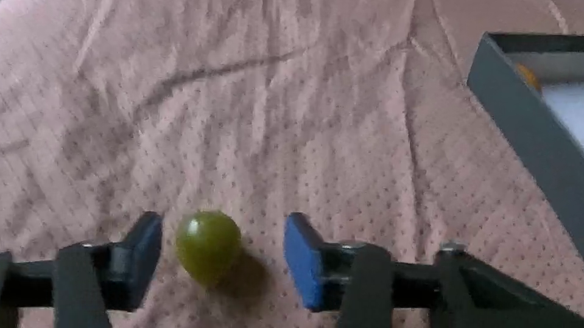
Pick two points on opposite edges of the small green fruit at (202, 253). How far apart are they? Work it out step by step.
True size ≈ 2.8 cm
Edge pixels: (184, 269), (237, 224)
Apparent size = √((237 - 184)² + (269 - 224)²) = 70 px
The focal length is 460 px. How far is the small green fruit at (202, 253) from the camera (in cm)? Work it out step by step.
Distance = focal length × true size / apparent size = 460 × 2.8 / 70 = 18.4 cm
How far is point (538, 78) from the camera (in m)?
0.287
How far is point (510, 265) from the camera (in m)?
0.183
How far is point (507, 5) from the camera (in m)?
0.382
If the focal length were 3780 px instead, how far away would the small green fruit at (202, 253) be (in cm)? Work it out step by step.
Distance = focal length × true size / apparent size = 3780 × 2.8 / 70 = 151.2 cm
